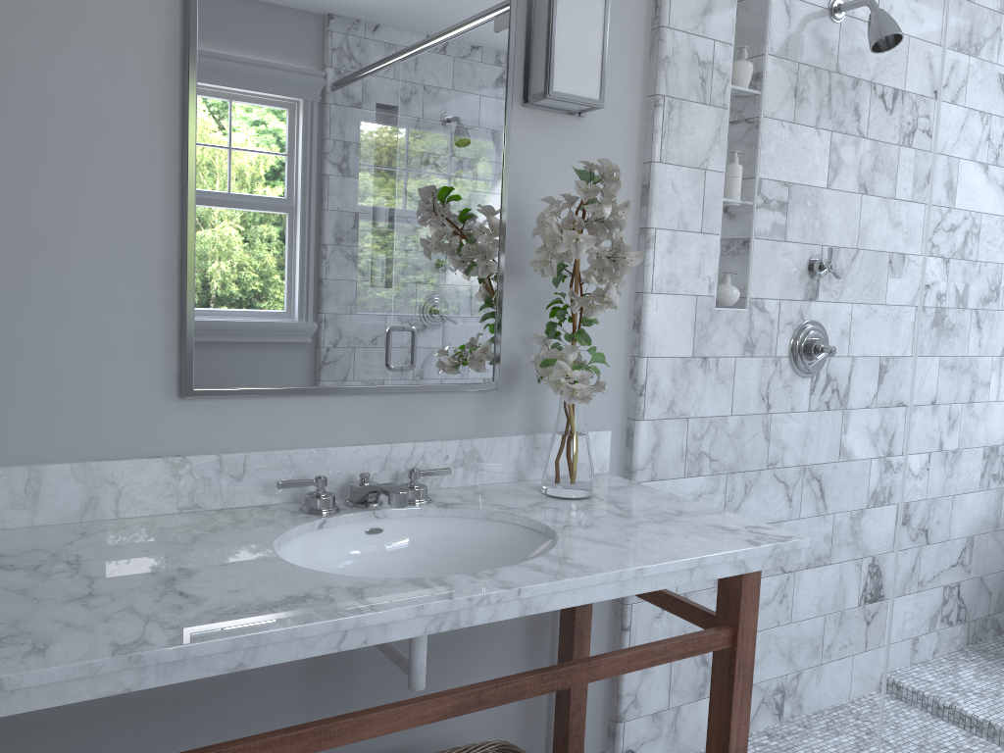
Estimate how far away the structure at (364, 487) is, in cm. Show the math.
Opposite edges: (276, 485), (450, 473)
Real size: about 35.7 cm
Size in the image = sqrt((450 - 276)^2 + (485 - 473)^2) = 174 px
Focal length: about 870 px
Distance from the camera = focal length * real size / size in the image = 870 * 35.7 / 174 = 178.5 cm
